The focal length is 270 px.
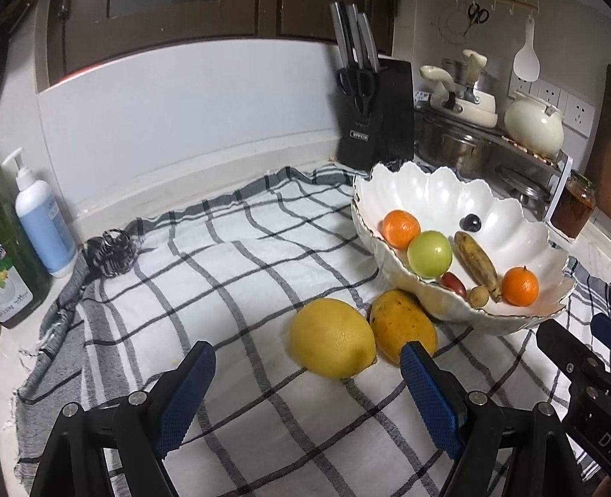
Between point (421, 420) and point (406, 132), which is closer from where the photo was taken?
point (421, 420)

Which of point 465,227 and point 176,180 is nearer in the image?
point 465,227

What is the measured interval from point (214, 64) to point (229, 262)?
30.2 centimetres

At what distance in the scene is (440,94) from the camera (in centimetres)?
49.6

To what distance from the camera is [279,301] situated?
0.24 m

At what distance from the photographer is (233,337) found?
21.1cm

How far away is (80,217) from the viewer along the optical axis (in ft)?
0.96

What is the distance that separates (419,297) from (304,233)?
0.17 m

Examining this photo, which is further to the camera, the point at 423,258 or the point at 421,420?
the point at 423,258

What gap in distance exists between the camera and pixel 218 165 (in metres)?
0.40

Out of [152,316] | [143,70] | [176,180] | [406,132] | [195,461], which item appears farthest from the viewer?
[406,132]

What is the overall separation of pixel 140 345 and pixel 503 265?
0.43 metres

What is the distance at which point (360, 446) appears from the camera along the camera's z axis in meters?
0.14

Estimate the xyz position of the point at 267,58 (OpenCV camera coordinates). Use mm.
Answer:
(-63, -315, 357)

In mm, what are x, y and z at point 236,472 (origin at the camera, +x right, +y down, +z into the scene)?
(-46, 144, 124)

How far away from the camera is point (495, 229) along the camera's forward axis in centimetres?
32.3

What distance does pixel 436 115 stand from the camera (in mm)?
515

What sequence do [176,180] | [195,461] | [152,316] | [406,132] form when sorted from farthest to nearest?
[406,132], [176,180], [152,316], [195,461]

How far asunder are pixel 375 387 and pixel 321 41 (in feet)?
1.80

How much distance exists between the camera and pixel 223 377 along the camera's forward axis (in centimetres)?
18.0

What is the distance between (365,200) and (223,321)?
0.20 metres

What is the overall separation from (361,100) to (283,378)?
0.46 metres

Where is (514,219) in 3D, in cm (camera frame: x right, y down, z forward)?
(30.6, -5.1, 30.4)
